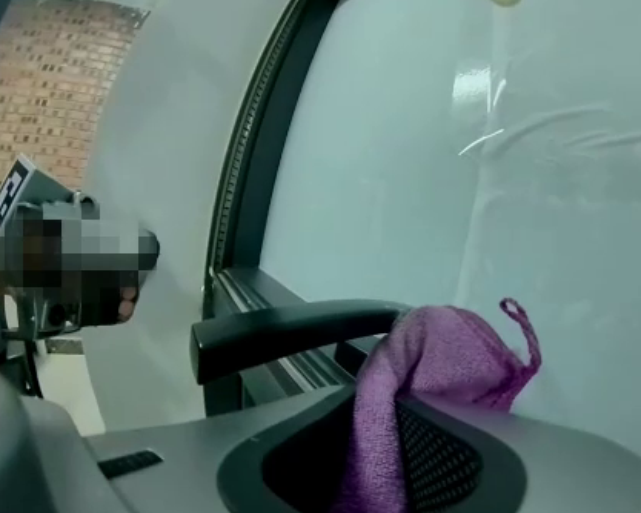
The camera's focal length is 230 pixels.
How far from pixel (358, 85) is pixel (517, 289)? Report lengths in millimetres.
311 millimetres
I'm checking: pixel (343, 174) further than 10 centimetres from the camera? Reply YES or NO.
YES
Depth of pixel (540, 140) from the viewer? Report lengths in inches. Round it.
4 inches
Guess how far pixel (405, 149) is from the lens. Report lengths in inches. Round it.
8 inches
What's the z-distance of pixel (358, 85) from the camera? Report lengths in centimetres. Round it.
28 centimetres
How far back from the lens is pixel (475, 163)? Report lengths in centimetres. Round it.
14 centimetres
